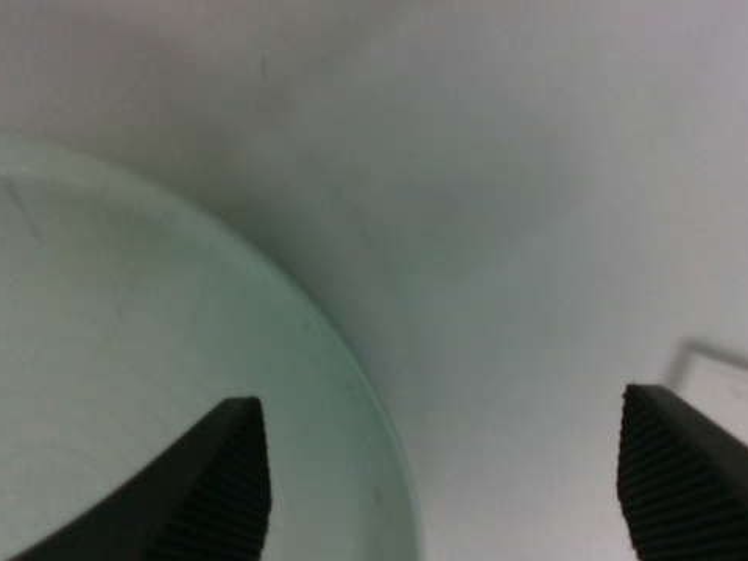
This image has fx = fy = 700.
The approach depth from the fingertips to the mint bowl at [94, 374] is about 0.06 m.
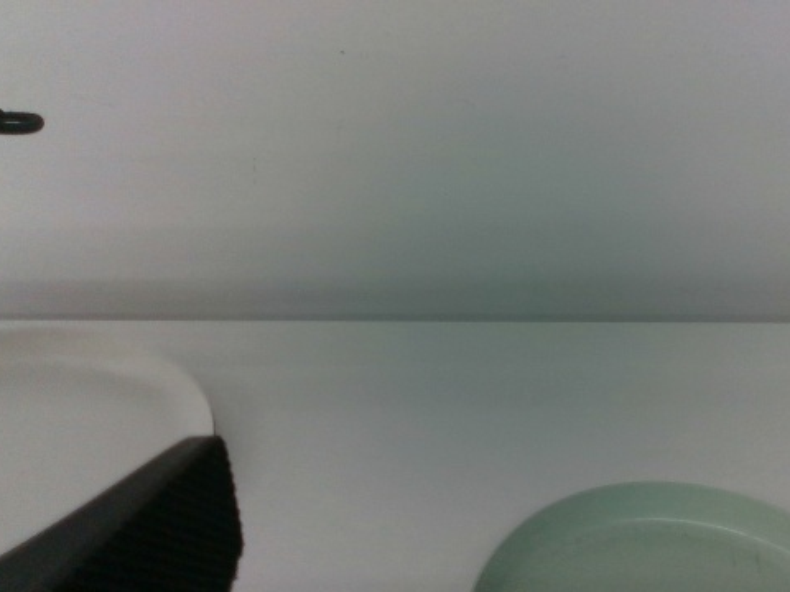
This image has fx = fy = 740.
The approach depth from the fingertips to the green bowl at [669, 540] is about 0.23 m.
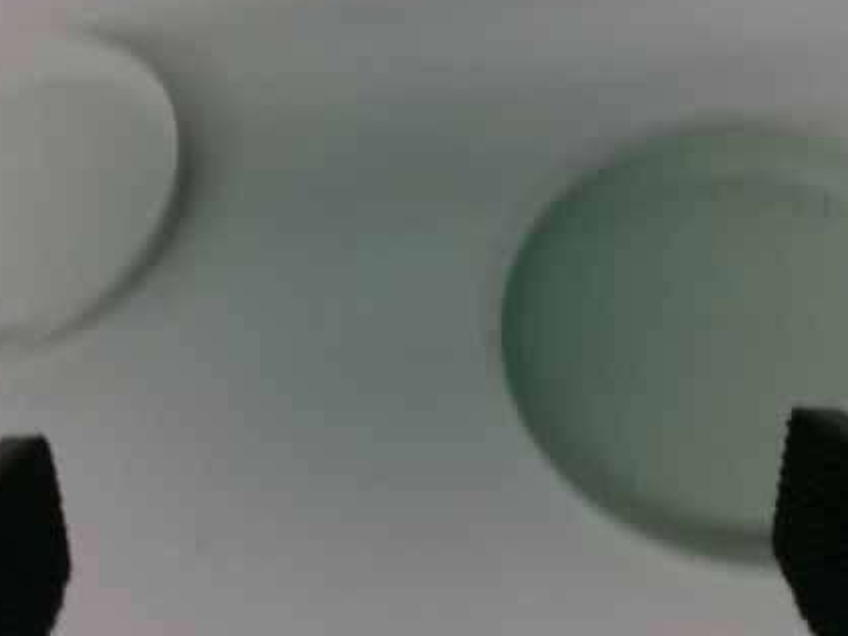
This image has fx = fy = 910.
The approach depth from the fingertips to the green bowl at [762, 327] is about 0.24 m.
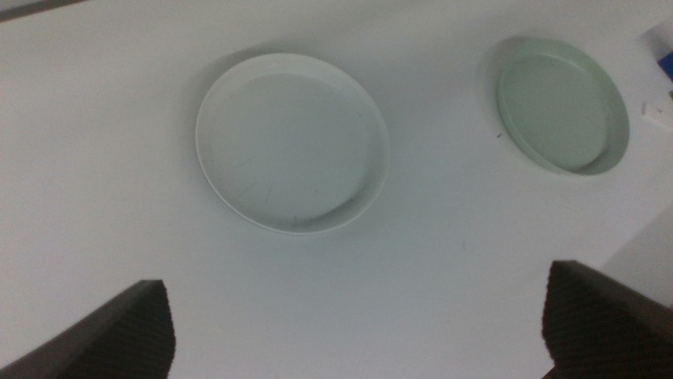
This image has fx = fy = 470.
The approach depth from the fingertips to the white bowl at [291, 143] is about 0.36 m.
